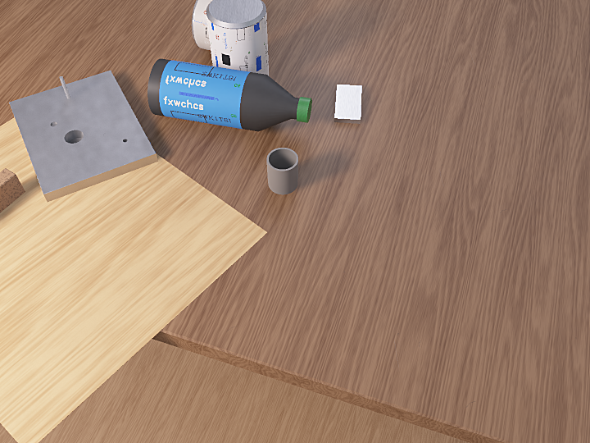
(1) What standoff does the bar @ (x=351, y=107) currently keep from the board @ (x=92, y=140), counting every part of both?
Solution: approx. 0.23 meters
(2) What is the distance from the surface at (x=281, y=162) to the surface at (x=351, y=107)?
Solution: approx. 0.14 meters
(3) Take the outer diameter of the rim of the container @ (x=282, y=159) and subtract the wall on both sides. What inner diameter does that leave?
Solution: approx. 0.03 meters
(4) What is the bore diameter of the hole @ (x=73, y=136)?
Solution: approx. 0.02 meters
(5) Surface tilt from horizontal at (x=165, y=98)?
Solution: approx. 69 degrees
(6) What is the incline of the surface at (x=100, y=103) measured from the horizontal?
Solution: approx. 0 degrees
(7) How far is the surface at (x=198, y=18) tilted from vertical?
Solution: approx. 33 degrees
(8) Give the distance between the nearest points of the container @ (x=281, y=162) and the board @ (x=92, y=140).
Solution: approx. 0.14 meters
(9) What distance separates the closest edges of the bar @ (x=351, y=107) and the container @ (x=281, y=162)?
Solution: approx. 0.10 meters
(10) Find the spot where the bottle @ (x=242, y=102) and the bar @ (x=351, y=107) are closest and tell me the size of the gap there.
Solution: approx. 0.04 meters
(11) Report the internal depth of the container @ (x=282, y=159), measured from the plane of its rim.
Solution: approx. 0.04 meters
